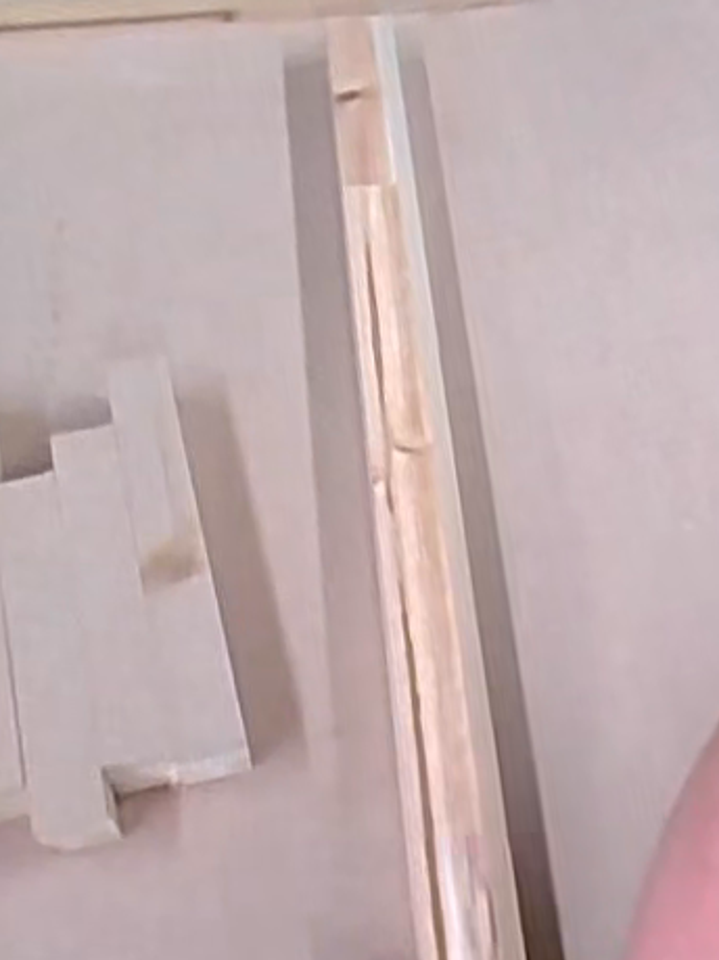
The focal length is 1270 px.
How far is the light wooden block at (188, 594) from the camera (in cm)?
58.6
